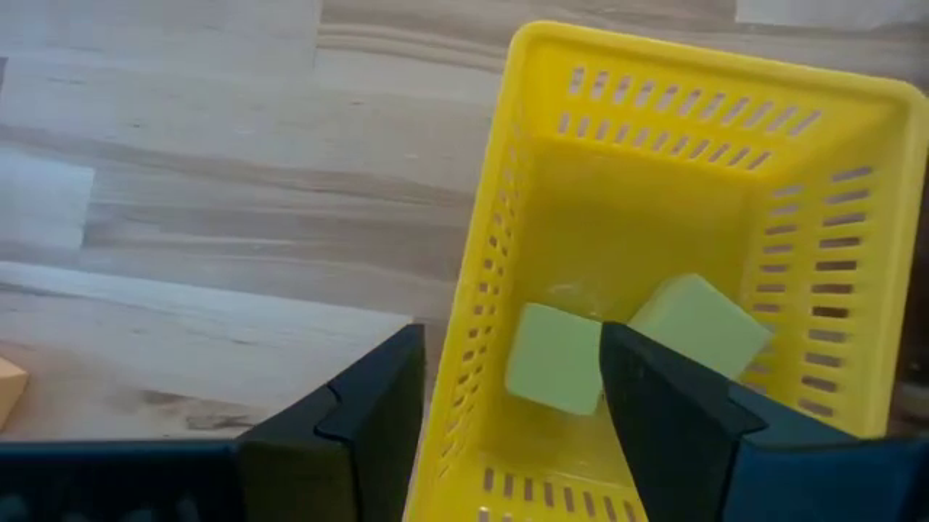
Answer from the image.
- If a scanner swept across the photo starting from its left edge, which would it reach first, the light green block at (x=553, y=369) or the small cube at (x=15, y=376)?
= the small cube
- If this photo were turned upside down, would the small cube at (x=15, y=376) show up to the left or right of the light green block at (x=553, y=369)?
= right
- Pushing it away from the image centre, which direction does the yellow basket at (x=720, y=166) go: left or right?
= right
